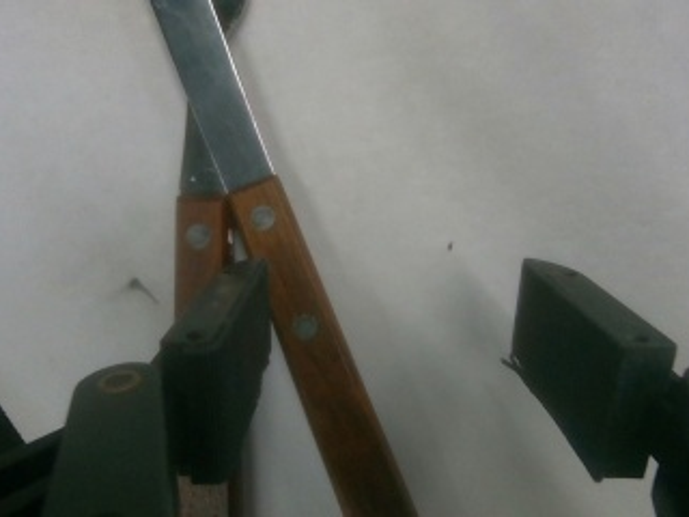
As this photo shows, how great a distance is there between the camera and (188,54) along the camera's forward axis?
12.1 centimetres

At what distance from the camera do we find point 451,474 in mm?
119

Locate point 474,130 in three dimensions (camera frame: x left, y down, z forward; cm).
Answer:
(-3.5, -3.5, 12.6)

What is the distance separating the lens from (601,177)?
0.407 feet

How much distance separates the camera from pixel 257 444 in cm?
12.0

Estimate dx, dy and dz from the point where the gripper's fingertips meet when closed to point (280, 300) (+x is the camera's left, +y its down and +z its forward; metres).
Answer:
(0.024, 0.002, -0.012)

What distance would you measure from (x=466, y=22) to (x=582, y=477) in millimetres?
124

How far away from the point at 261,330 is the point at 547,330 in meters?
0.05

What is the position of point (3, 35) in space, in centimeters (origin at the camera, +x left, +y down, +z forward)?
(9.4, -6.1, 12.9)

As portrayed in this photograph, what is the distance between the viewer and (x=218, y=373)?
0.214 ft

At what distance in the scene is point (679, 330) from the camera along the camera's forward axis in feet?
0.40

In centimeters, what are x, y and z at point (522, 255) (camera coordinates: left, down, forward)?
(-4.7, -0.1, 12.3)

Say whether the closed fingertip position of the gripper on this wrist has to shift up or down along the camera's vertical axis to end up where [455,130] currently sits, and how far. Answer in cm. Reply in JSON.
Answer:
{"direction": "up", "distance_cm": 4.1}

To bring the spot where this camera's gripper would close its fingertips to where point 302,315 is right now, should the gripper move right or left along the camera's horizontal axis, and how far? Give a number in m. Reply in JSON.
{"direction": "left", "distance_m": 0.019}

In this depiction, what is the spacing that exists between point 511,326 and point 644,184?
0.05m

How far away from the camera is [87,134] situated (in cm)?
12.7

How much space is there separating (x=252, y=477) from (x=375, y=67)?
11.3 cm

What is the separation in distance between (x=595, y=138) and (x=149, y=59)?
4.85 inches

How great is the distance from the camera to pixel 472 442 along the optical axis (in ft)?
0.39

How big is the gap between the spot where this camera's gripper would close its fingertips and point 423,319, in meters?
0.02

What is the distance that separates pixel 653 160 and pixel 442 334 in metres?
0.07

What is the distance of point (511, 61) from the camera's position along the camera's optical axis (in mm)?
127
